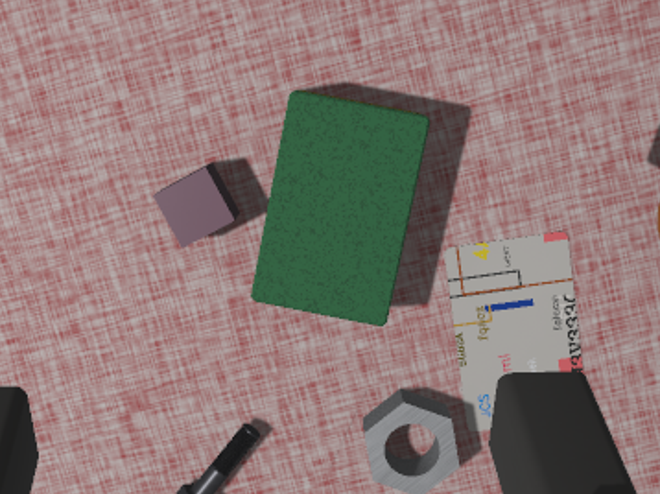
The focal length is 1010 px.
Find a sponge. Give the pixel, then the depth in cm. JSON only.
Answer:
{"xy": [340, 207], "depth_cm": 41.5}

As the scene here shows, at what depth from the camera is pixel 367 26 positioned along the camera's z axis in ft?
1.435

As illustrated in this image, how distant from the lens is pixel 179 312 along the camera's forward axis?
0.459 m

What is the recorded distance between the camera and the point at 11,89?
0.442m

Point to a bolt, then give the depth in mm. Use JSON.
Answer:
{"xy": [216, 472], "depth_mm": 458}

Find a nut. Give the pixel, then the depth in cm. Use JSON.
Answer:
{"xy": [421, 467], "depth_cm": 45.8}

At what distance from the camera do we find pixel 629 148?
446 millimetres

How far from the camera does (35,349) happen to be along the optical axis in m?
0.462

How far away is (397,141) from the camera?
411mm

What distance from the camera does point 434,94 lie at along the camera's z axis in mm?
442

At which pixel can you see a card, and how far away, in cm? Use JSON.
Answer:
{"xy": [511, 314], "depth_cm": 45.8}

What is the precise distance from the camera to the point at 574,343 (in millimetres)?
460
